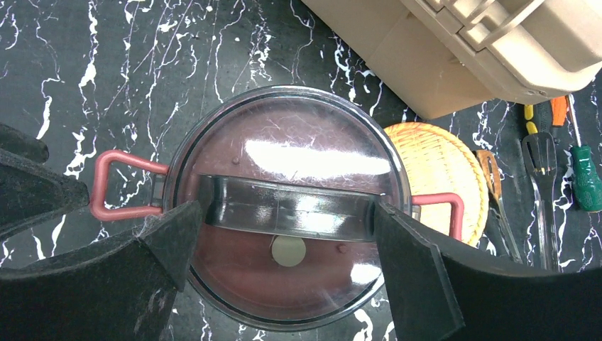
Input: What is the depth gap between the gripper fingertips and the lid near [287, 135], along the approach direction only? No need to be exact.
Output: 5 centimetres from the fingertips.
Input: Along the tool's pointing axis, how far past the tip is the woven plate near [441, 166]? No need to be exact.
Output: 16 centimetres forward.
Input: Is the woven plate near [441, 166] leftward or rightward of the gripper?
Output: Right, I think.
